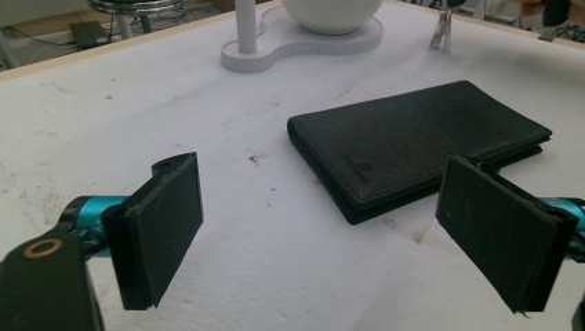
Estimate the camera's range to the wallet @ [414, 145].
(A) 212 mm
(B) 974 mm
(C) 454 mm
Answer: (A)
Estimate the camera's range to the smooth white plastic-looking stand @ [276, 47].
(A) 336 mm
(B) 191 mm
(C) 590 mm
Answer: (A)
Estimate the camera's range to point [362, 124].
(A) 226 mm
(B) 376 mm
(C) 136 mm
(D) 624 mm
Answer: (A)
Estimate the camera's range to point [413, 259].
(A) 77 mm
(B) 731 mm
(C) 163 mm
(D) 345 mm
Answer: (C)
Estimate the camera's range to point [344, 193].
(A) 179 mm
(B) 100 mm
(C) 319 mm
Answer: (A)
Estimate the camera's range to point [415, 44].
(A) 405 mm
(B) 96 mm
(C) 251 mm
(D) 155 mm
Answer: (A)
